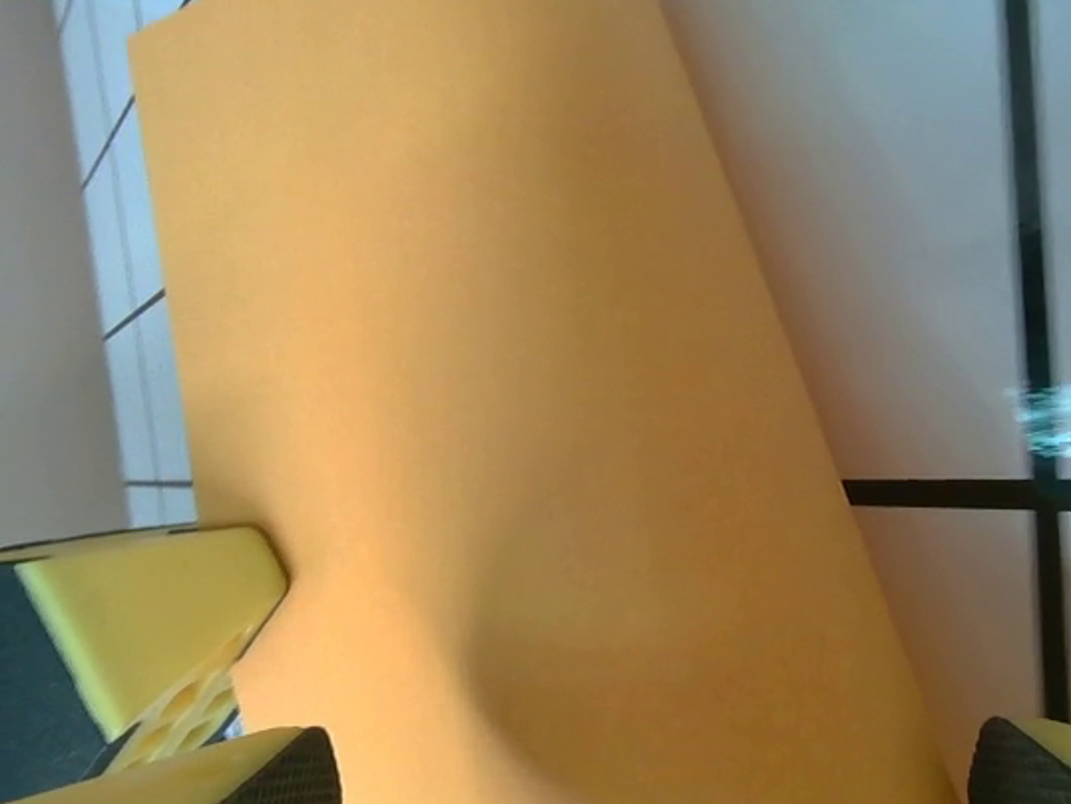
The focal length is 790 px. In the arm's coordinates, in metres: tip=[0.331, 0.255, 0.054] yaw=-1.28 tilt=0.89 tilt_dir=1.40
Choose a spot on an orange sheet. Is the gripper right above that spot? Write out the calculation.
Orange sheet: at (582, 629)
Spot straight below the gripper: (776, 709)
Offset right in the picture ≈ -0.028 m
Offset up in the picture ≈ 0.008 m
Picture right, in the arm's axes = (cos(yaw), sin(yaw)) = (cos(-1.28), sin(-1.28)) = (0.287, -0.958)
Picture up, in the arm's axes = (-sin(yaw), cos(yaw)) = (0.958, 0.287)
Move = offset right × picture right + offset up × picture up = -0.028 × (0.287, -0.958) + 0.008 × (0.958, 0.287) = (0.000, 0.029) m
Goal = tip + move = (0.331, 0.255) + (0.000, 0.029) = (0.331, 0.284) m
Distance to move = √(0.000² + 0.029²) = 0.029 m
Lined up (within 0.02 m)? 0.029 ≥ 0.02, so no
